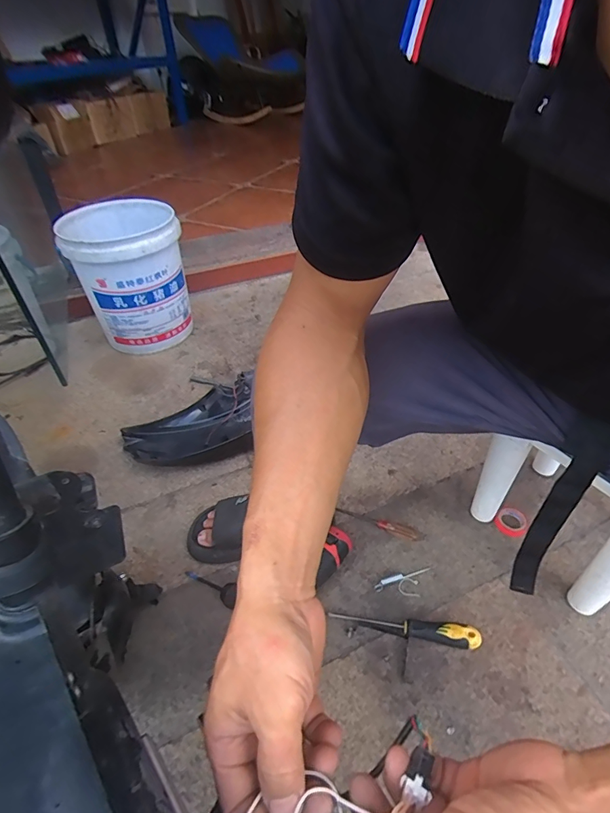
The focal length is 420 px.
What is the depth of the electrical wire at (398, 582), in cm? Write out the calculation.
Edges: (377, 583), (428, 572)
Real span across the view ≈ 8.8 cm
Span in pixels = √((428 - 377)² + (583 - 572)²) = 52 px
Depth = focal length × real span / span in pixels = 420 × 8.8 / 52 = 71.1 cm
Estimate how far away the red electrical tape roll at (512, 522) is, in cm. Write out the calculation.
Edges: (493, 522), (527, 522)
Real span across the view ≈ 6.4 cm
Span in pixels = 527 - 493 = 34 px
Depth = focal length × real span / span in pixels = 420 × 6.4 / 34 = 79.1 cm
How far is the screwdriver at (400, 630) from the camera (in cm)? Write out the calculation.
Edges: (329, 613), (482, 641)
Real span across the view ≈ 24.0 cm
Span in pixels = √((482 - 329)² + (641 - 613)²) = 156 px
Depth = focal length × real span / span in pixels = 420 × 24.0 / 156 = 64.6 cm
